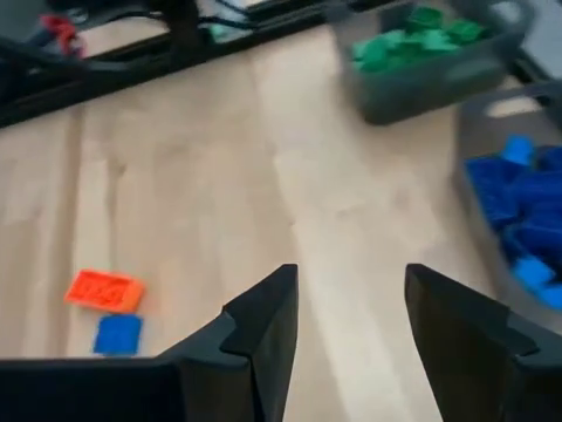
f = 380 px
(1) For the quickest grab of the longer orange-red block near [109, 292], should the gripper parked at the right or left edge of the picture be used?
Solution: Left
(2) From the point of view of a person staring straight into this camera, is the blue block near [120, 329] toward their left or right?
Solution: Right
